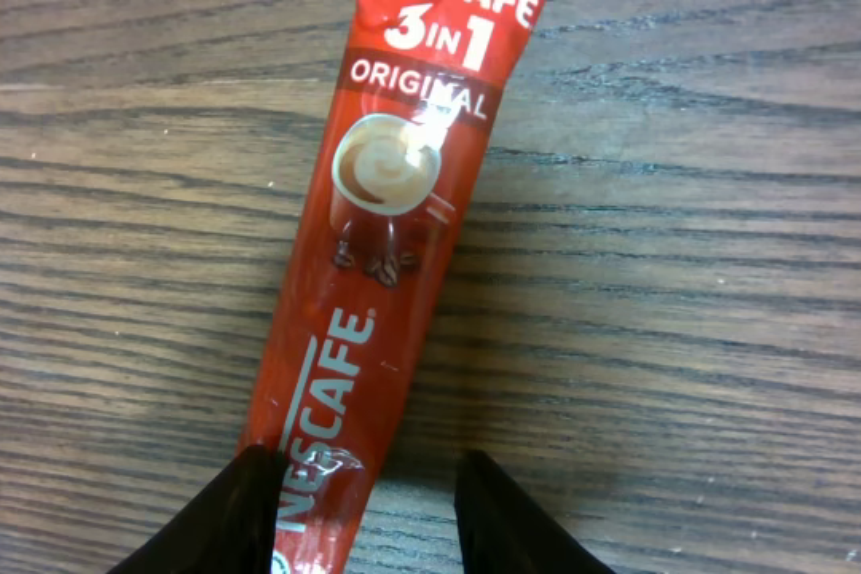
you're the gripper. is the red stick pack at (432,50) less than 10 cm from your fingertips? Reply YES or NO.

YES

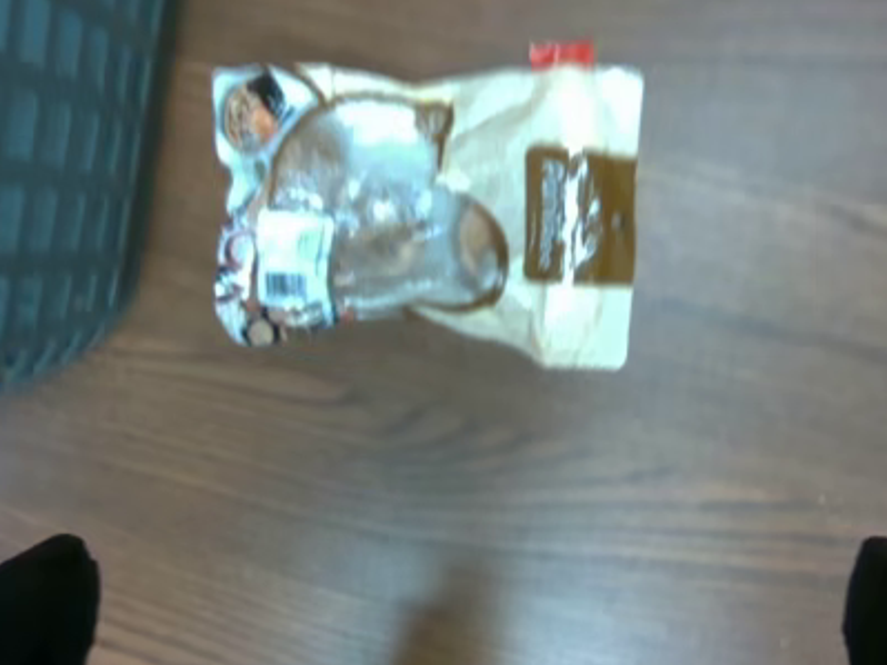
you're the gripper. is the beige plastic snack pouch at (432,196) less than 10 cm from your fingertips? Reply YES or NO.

NO

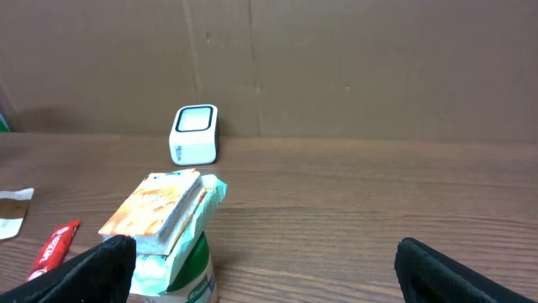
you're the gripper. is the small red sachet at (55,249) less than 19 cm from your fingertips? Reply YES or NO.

NO

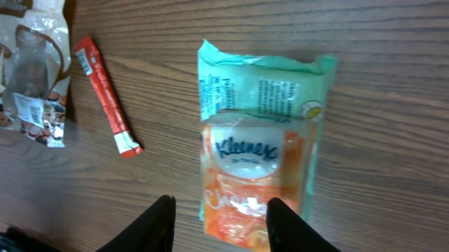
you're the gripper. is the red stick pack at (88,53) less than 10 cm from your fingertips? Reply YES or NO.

NO

